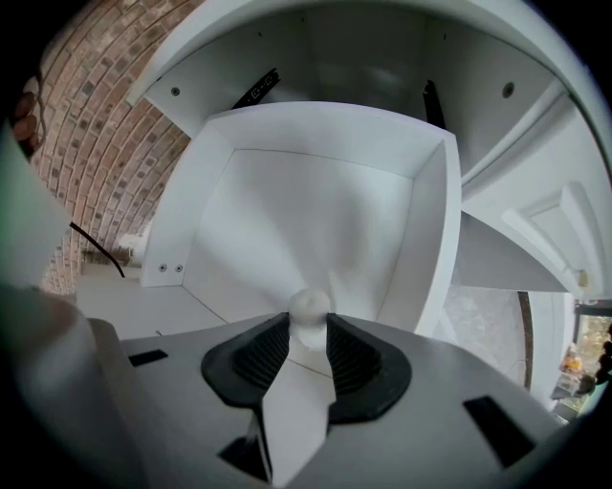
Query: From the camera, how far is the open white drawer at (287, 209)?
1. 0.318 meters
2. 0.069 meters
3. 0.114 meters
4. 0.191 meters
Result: 4
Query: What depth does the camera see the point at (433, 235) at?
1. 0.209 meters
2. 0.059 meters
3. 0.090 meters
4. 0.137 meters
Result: 3
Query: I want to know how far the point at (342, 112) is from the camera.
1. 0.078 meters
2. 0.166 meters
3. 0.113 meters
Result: 3
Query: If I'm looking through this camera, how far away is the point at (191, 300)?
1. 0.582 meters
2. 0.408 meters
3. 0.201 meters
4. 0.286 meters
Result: 3
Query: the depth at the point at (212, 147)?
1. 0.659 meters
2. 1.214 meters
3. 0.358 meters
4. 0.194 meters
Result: 4
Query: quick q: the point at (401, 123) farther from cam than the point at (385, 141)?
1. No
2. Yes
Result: 1
